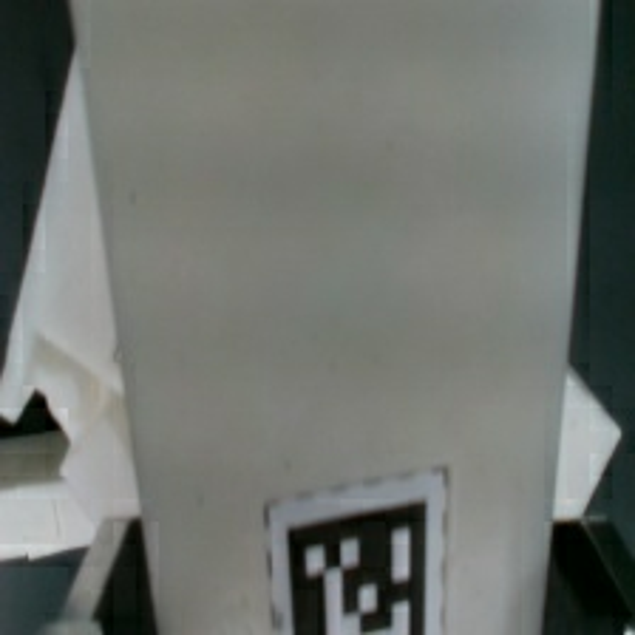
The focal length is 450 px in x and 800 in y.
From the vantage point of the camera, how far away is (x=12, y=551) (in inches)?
8.16

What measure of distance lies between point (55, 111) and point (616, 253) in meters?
0.289

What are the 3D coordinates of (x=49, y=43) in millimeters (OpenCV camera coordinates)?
(-120, -66, 197)

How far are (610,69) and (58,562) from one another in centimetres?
32.3

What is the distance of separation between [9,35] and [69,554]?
149mm

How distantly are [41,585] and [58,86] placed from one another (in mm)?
151

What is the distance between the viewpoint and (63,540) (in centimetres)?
20.9

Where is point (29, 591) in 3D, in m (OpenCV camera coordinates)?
(-0.159, 0.085, 0.244)

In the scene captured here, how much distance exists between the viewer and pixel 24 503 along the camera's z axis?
0.203 meters

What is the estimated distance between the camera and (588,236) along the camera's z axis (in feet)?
0.802

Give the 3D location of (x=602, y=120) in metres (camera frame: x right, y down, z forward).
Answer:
(0.145, -0.056, 0.232)

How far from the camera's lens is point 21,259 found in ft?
0.699

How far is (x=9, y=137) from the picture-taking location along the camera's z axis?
202mm

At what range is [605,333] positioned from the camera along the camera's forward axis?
0.844 ft

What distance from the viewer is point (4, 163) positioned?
20.4 cm

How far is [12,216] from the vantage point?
0.209 m

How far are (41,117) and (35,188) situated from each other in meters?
0.019
